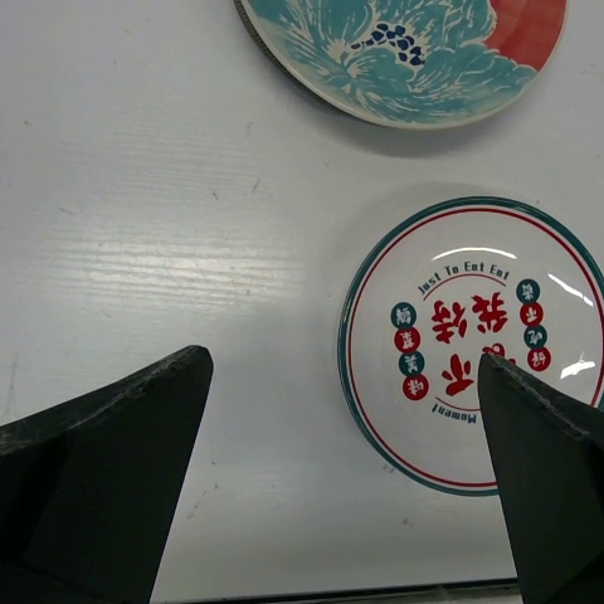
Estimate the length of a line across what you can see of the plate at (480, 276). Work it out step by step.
Real size ≈ 19.8 cm
Edges: (360, 428), (584, 249)
Size in pixels = √((584 − 360)² + (428 − 249)²) = 287 px
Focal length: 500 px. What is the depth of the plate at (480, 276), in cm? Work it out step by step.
Distance from the camera = focal length × real size / size in pixels = 500 × 19.8 / 287 = 34.5 cm
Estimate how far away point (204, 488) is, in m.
0.313
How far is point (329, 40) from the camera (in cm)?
29.6
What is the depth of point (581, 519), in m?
0.078
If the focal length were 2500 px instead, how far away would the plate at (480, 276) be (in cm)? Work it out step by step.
Distance from the camera = focal length × real size / size in pixels = 2500 × 19.8 / 287 = 172.5 cm
